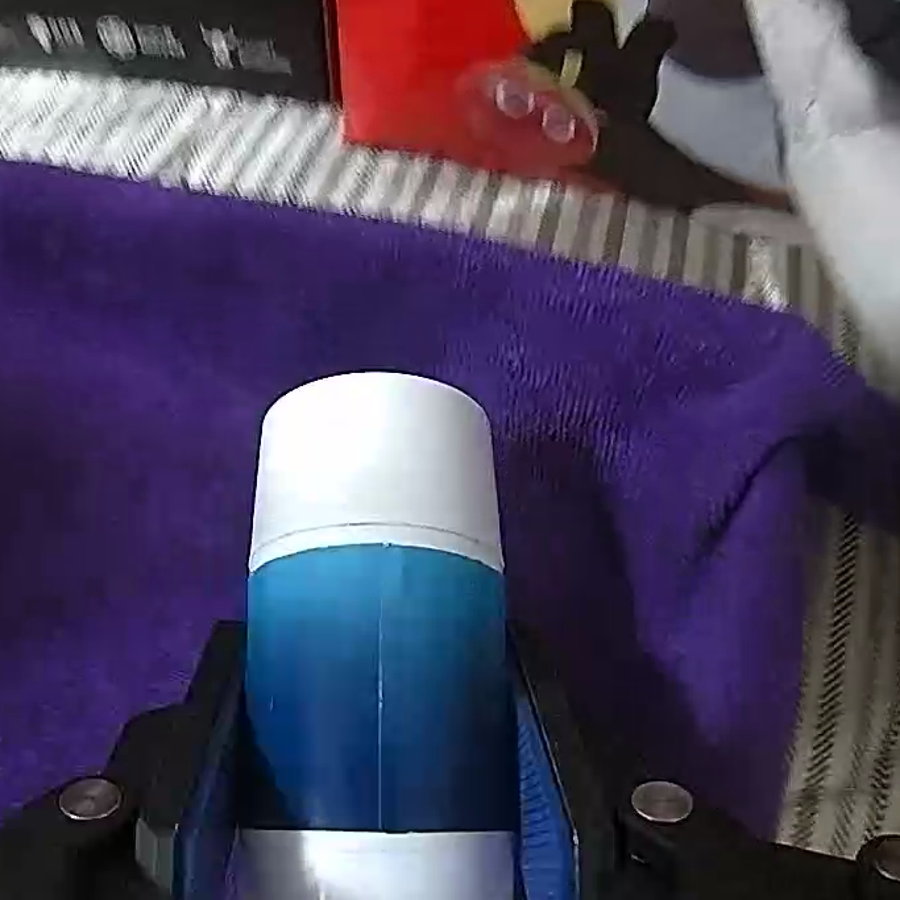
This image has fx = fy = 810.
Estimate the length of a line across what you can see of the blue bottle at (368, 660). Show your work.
Real size ≈ 3.5 cm
Opposite edges: (246, 657), (512, 664)
Apparent size = √((512 − 246)² + (664 − 657)²) = 266 px
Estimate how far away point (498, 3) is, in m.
0.145
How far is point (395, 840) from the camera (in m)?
0.086
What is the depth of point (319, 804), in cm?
8.9
